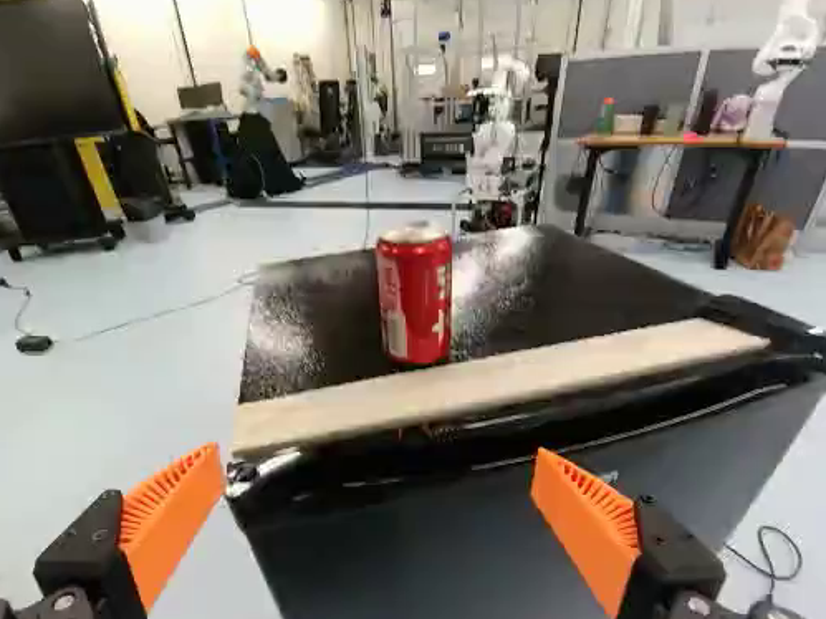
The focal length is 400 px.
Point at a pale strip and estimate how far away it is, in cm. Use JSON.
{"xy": [499, 388], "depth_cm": 29.9}
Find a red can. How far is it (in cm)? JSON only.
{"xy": [413, 295], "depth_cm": 31.0}
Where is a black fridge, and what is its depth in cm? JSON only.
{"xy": [452, 614], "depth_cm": 37.6}
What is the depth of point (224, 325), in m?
2.170
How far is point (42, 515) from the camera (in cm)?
115.1
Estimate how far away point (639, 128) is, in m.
2.581
